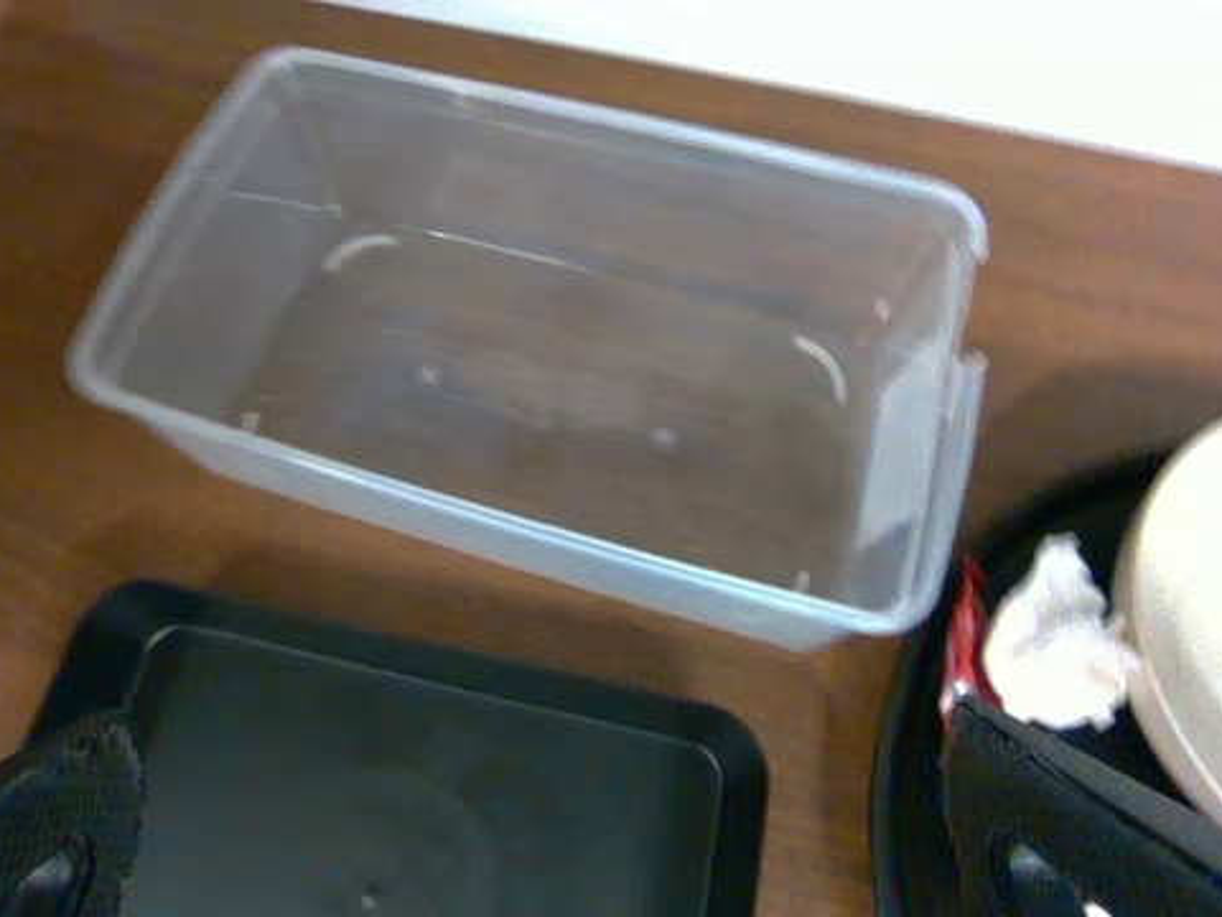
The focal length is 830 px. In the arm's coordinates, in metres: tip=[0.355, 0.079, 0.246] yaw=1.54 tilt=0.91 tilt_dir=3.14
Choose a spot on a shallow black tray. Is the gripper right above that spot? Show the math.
Shallow black tray: pixel (395, 778)
Where the gripper would land: (565, 826)
Gap right in the image ≈ -0.068 m
Gap up in the image ≈ 0.017 m
Image right, in the arm's axes = (cos(yaw), sin(yaw)) = (cos(1.54), sin(1.54)) = (0.031, 1.000)
Image up, in the arm's axes = (-sin(yaw), cos(yaw)) = (-1.000, 0.031)
Move = gap right * image right + gap up * image up = -0.068 * (0.031, 1.000) + 0.017 * (-1.000, 0.031) = (-0.019, -0.067) m
Target = tip + move = (0.355, 0.079) + (-0.019, -0.067) = (0.336, 0.012) m
Distance to move = sqrt((-0.019)^2 + (-0.067)^2) = 0.070 m
Lined up (within 0.02 m)? 0.070 >= 0.02, so no
